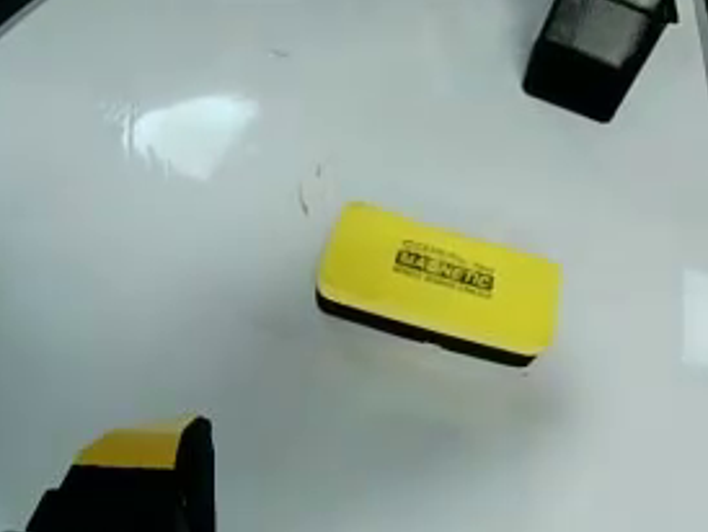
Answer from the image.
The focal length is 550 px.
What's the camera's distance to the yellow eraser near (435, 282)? In camera coordinates, the yellow eraser near (435, 282) has a depth of 0.241m.
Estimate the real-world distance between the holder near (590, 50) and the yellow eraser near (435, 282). The distance of the holder near (590, 50) from the yellow eraser near (435, 282) is about 0.196m.
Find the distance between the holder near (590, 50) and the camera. The holder near (590, 50) appears at a camera distance of 0.307m.
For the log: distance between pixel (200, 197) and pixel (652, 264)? The direct distance between pixel (200, 197) and pixel (652, 264) works out to 0.260m.
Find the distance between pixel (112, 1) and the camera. Pixel (112, 1) lies at roughly 0.375m from the camera.
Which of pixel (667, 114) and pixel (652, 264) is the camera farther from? Ranking pixel (667, 114) and pixel (652, 264) by depth, the farther comes out as pixel (667, 114).
